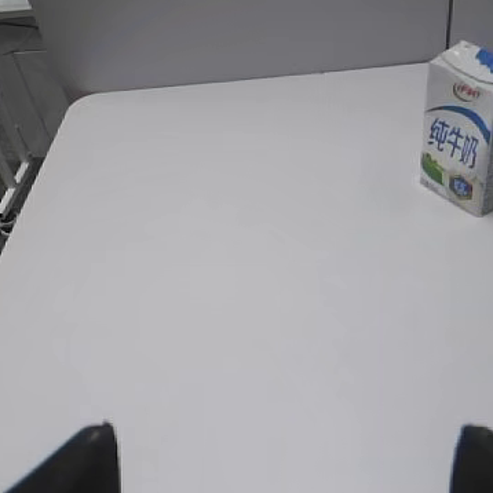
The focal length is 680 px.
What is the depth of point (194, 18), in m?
0.61
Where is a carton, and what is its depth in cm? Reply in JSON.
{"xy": [477, 88], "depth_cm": 42.4}
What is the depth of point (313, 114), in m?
0.61
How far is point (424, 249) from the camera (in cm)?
47.5
